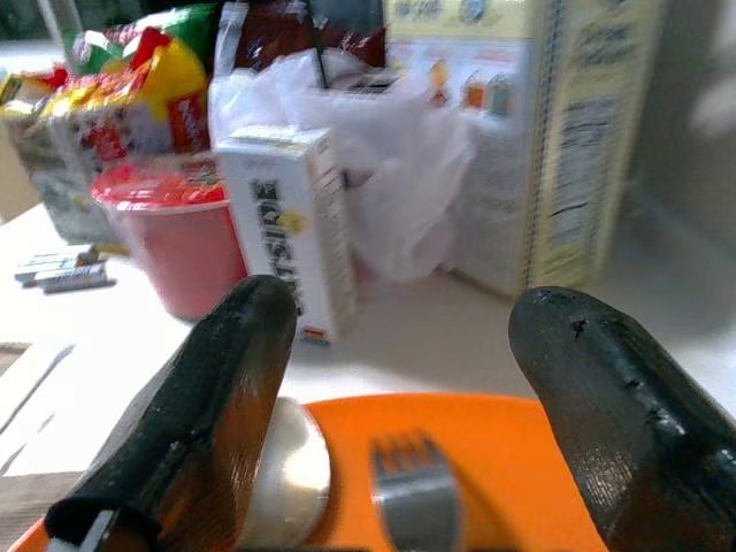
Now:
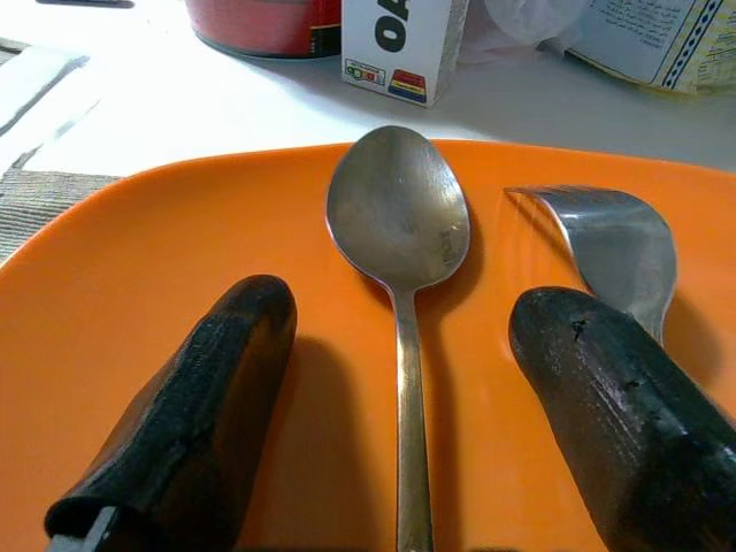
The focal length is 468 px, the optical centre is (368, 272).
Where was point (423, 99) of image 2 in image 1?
[327, 344]
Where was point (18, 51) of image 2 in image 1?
[23, 350]
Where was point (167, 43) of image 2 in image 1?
[137, 317]
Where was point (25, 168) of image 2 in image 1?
[7, 474]
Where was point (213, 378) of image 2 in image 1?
on the gripper
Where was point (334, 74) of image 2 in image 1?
hidden
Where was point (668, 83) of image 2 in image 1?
hidden
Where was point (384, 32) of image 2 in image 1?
hidden
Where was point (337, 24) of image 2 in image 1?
hidden
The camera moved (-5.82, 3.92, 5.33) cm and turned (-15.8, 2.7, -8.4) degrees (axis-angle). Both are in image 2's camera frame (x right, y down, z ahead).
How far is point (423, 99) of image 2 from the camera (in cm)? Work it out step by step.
In image 1: (327, 344)
Lens distortion: small
Without the rotation = (327, 344) rotated by (15.8, -2.7, 8.4) degrees = (304, 206)
Shift in x = 304 - 423 = -119 px
Pixels from centre = 304 - 368 = -64 px
Depth = (focal length * move right - pixels from centre * move ahead) / shift = (468 * (-5.82) - (-64) * 5.33) / (-119) = (-2723.76 - (-341.12)) / (-119) = -2382.64 / (-119) = 20.0 cm
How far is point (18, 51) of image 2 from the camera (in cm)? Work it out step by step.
In image 1: (23, 350)
Lens distortion: small
Without the rotation = (23, 350) rotated by (15.8, -2.7, 8.4) degrees = (-13, 166)
Shift in y = 166 - 51 = 115 px
Pixels from centre = 166 - 272 = -106 px
Depth = (focal length * move down - pixels from centre * move ahead) / shift = (468 * 3.92 - (-106) * 5.33) / 115 = (1834.56 - (-564.98)) / 115 = 2399.54 / 115 = 20.9 cm
